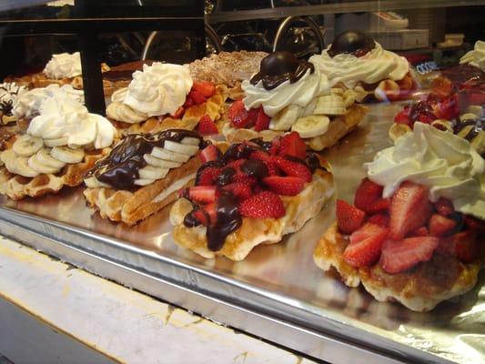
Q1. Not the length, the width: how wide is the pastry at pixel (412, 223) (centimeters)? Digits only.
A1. 10.1

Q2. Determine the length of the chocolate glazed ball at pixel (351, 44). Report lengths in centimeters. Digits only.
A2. 4.1

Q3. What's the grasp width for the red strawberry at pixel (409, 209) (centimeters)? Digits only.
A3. 2.7

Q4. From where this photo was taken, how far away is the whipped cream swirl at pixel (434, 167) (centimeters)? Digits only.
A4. 56.9

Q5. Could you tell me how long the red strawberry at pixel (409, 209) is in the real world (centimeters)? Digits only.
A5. 4.0

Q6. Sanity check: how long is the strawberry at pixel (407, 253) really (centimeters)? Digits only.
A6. 4.0

